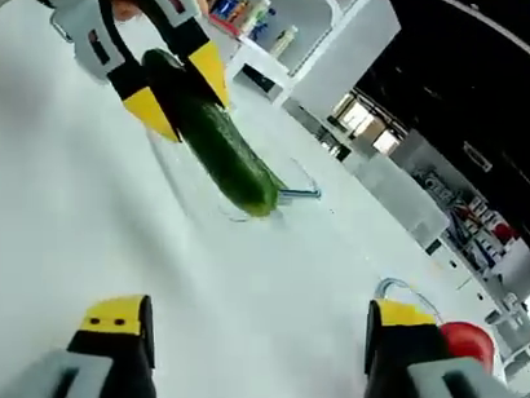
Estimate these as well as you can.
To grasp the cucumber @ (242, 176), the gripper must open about 1.2 inches.
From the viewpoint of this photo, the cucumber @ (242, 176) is 6.4 inches away.
